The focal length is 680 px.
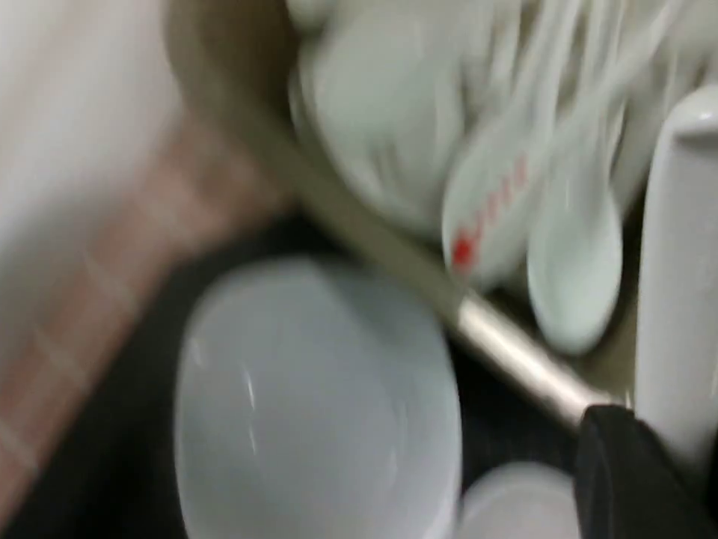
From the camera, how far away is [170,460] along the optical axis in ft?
0.999

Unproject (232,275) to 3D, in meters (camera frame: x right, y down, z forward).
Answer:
(-0.055, 0.003, 0.305)

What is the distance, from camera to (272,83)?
0.300m

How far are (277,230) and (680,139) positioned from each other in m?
0.231

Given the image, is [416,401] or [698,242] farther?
[416,401]

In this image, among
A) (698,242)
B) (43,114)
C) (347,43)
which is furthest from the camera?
(43,114)

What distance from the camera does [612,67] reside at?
0.245 metres

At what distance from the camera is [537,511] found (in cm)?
28.4

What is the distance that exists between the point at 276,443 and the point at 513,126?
0.164 metres

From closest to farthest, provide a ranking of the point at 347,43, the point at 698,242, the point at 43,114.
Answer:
1. the point at 698,242
2. the point at 347,43
3. the point at 43,114

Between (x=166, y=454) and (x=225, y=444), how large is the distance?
34 mm

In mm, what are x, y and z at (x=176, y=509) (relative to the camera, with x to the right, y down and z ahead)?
(-79, 104, 302)

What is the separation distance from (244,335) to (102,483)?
8.9 cm

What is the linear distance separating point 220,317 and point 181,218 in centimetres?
4.8

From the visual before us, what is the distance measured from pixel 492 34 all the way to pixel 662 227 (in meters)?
0.167

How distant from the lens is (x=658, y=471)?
0.288 feet

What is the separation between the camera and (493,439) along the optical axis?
288 mm

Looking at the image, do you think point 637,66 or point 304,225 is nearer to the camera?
point 637,66

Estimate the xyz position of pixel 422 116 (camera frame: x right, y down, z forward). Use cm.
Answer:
(2.3, -5.5, 24.6)

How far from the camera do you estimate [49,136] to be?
0.311 meters

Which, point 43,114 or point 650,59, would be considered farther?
point 43,114

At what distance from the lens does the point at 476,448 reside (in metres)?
0.288

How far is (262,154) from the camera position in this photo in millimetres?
282
